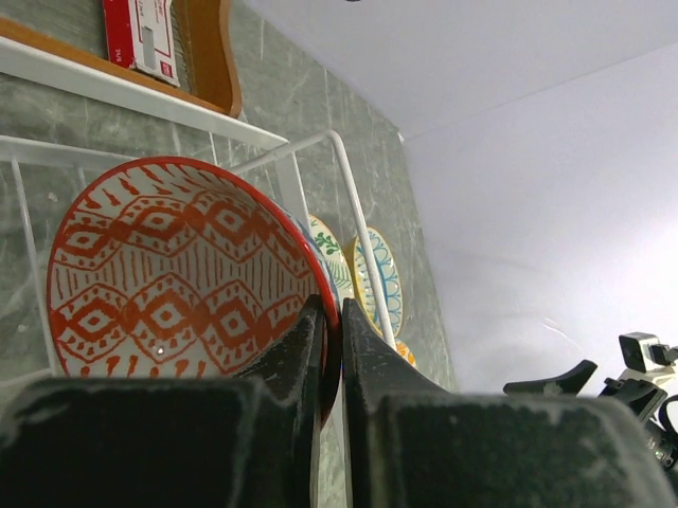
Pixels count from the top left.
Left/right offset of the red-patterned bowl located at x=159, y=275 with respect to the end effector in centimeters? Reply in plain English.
It comes to 7.6 centimetres left.
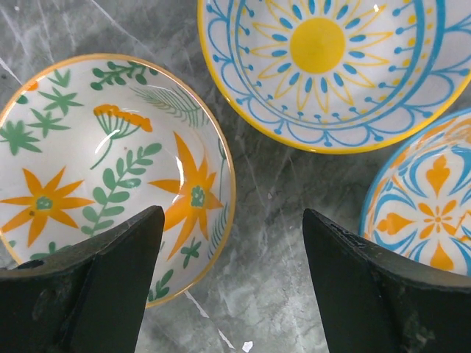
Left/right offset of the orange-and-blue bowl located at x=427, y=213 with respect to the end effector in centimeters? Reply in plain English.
It comes to 11.3 centimetres right.
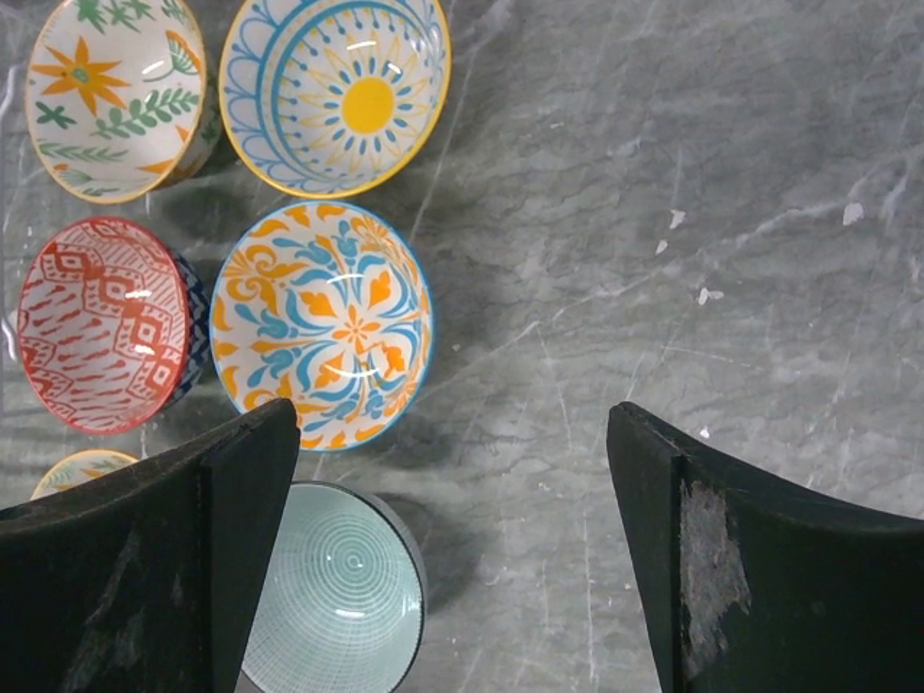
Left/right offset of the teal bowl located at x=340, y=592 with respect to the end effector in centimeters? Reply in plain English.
It comes to 7.1 centimetres left.
